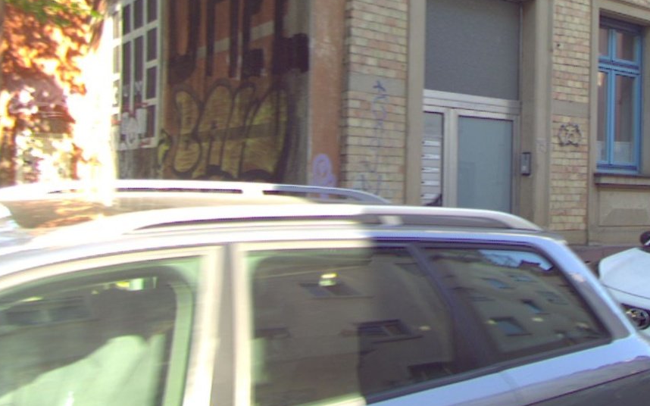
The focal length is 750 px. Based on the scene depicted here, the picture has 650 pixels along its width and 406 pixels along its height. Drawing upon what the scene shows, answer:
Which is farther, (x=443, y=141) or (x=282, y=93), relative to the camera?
(x=443, y=141)

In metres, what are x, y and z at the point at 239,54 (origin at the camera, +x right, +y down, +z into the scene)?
(-0.86, -1.46, 7.66)

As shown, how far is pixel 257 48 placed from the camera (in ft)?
24.0

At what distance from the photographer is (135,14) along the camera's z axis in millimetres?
10437

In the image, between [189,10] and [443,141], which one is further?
[189,10]

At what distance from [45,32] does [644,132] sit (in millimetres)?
8961

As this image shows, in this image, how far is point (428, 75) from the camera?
22.7 ft

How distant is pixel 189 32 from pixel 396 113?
3.27m

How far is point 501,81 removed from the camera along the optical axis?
790cm

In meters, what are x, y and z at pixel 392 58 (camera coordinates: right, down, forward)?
(0.61, -1.25, 6.67)

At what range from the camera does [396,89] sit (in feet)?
22.1

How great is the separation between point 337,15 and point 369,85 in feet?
2.13

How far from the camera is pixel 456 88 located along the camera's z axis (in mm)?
7325

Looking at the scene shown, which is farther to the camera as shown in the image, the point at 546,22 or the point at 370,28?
the point at 546,22

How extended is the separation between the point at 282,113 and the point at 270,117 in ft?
0.91

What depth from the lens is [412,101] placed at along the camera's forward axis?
6.79 meters

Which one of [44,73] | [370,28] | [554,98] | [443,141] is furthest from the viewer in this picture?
[44,73]

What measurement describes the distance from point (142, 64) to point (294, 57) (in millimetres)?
4150

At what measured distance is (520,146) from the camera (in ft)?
25.4

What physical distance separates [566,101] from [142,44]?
5.63 metres

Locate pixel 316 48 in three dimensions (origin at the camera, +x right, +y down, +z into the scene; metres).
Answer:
(-0.07, -1.28, 6.41)

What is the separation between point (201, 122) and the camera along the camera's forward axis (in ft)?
27.8

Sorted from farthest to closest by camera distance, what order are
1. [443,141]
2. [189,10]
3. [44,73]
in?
[44,73] > [189,10] > [443,141]
